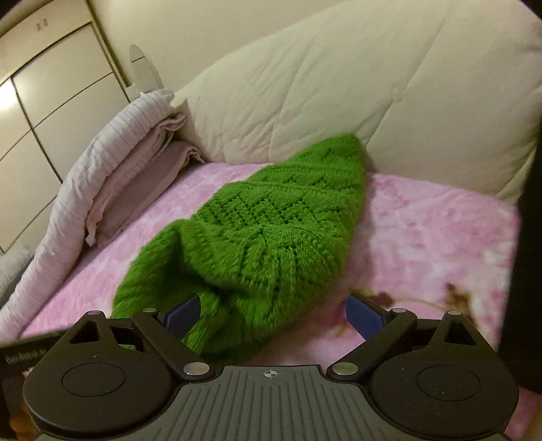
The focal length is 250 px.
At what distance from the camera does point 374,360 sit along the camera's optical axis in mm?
60

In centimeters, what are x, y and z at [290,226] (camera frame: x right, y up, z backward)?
(1.8, 0.9, -22.4)

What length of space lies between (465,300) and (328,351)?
0.371ft

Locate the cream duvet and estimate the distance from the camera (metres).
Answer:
(339, 88), 0.283 metres

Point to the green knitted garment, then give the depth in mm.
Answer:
(257, 234), 211 mm

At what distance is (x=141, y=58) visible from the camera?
1.16 metres

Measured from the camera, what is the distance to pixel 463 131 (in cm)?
18.4

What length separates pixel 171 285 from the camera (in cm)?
19.2

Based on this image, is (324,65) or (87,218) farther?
(87,218)

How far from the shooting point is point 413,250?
0.655 ft

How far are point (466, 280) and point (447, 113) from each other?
0.545 ft

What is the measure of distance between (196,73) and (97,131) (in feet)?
4.64

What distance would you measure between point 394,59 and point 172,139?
2.466ft

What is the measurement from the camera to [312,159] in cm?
32.5

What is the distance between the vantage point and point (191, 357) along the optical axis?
0.205ft

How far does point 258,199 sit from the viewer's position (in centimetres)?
26.4

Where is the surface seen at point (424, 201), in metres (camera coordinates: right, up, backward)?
(0.167, 0.038, -0.235)

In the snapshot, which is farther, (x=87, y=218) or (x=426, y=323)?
(x=87, y=218)

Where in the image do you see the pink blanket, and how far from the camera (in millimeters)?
[423, 231], 209 millimeters

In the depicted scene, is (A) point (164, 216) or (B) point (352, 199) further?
(A) point (164, 216)
